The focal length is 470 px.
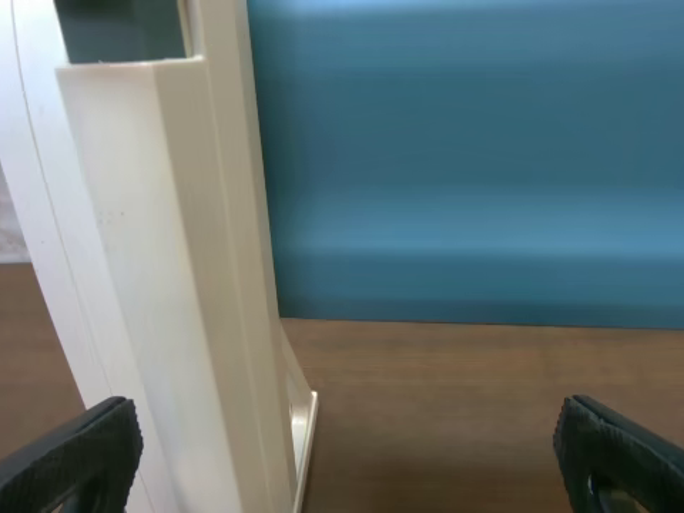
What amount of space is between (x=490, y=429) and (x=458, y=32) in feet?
0.918

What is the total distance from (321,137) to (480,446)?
266 millimetres

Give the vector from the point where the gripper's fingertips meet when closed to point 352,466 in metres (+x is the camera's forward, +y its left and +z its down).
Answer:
(0.193, -0.006, 0.102)

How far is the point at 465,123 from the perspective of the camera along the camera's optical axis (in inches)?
3.45

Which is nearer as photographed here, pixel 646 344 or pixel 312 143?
pixel 312 143

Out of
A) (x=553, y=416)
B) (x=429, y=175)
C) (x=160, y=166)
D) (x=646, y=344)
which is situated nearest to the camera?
(x=160, y=166)

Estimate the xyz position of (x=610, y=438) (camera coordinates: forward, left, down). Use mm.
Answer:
(83, -48, 33)

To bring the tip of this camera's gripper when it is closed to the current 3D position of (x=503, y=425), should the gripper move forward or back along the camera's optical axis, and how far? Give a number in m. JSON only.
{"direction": "forward", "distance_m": 0.206}

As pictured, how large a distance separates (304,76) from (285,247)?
0.034m

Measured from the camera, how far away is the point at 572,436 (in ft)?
0.309

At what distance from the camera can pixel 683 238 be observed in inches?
3.44

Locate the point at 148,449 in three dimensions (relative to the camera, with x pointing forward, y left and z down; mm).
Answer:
(124, 51, 52)

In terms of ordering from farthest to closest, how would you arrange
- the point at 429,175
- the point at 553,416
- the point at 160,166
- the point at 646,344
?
1. the point at 646,344
2. the point at 553,416
3. the point at 429,175
4. the point at 160,166

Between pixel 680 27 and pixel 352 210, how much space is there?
0.065 metres

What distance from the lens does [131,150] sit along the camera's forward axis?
0.070 meters

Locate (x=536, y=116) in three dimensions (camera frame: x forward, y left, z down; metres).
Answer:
(0.085, -0.036, -0.026)

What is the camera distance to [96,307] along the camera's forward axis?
0.108 m

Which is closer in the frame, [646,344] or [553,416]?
[553,416]

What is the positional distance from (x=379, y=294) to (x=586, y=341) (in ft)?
1.027

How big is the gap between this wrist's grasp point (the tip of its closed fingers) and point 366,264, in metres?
0.030

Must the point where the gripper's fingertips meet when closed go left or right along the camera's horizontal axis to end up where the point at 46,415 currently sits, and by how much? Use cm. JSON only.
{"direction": "left", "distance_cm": 21.9}

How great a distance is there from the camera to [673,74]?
0.080m

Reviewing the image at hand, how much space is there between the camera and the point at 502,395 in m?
0.322

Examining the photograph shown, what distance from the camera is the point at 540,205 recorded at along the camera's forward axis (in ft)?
0.296

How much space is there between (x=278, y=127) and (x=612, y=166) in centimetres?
6.4

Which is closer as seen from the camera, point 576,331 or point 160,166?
point 160,166

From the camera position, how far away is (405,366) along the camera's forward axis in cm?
34.9
